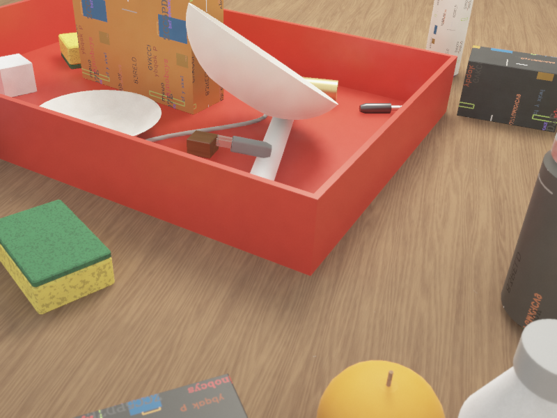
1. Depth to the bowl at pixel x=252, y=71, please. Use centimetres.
Close to 58.0 cm.
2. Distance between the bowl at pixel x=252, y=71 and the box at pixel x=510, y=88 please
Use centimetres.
roughly 36.1 cm
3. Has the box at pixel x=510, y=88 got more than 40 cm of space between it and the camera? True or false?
true
